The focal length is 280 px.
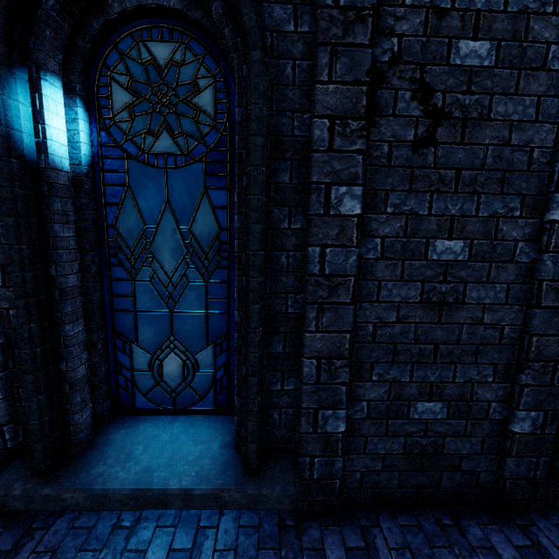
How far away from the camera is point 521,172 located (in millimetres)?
2295

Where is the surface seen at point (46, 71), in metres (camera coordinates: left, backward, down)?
(1.71, -2.05, -1.53)

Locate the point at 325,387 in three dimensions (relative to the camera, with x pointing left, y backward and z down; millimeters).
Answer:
(-408, -2484, 959)

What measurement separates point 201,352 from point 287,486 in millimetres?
1419

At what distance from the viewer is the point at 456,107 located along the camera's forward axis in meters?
2.20

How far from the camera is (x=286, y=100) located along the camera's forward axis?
2154 millimetres

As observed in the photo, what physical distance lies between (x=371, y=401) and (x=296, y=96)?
105 inches

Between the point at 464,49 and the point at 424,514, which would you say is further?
the point at 424,514

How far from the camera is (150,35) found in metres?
2.41

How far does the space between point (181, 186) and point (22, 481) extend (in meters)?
2.80

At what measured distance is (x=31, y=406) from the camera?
2.21 m

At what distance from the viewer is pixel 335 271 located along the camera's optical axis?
232 cm

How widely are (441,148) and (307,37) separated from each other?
134 centimetres

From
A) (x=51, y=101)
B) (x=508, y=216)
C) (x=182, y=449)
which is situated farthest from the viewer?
(x=182, y=449)

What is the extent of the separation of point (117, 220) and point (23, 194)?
706 mm

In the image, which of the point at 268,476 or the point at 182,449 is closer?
the point at 268,476

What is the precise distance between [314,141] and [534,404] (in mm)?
3066

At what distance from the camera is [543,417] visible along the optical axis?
2600 mm

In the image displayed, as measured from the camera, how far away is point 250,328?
2.16 m

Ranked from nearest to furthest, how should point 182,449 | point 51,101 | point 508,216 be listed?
point 51,101 < point 508,216 < point 182,449

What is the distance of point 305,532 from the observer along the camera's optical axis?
99.7 inches

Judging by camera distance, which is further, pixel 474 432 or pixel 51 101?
pixel 474 432

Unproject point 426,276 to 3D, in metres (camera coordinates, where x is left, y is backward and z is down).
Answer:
(-1.27, -2.41, -0.03)
